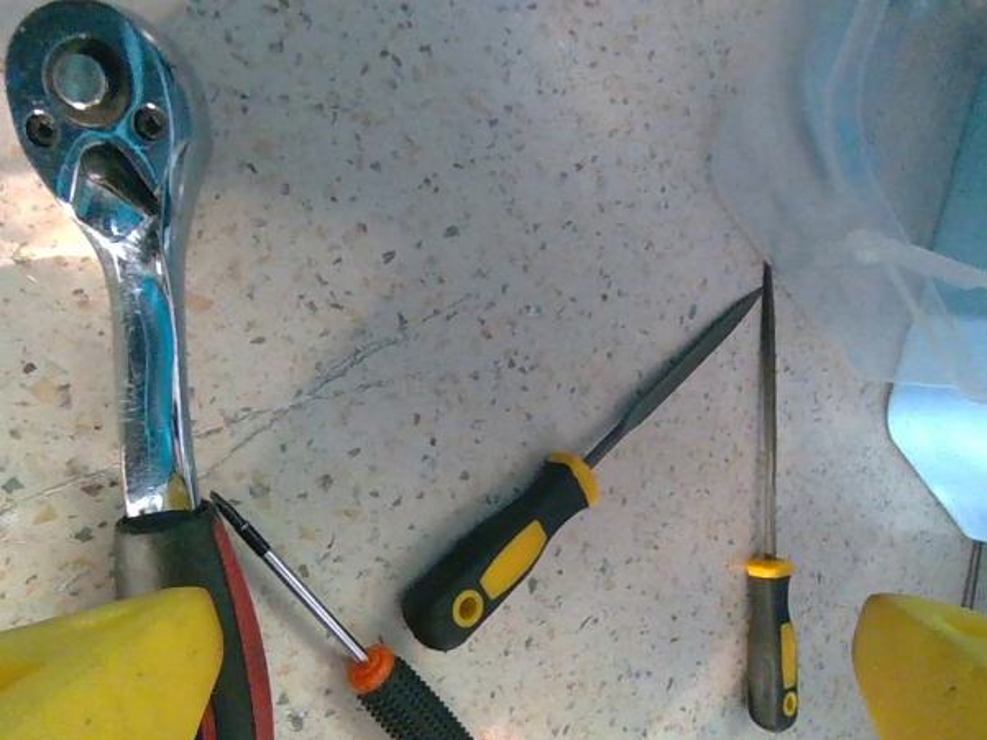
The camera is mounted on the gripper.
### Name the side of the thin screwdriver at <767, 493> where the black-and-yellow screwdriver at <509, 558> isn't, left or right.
right

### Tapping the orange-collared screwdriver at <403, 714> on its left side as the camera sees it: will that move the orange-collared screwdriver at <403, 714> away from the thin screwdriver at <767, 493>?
no

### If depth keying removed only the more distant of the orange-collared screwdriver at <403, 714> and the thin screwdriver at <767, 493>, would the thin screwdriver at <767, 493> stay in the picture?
no

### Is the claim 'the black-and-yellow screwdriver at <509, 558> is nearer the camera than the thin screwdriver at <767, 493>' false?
no

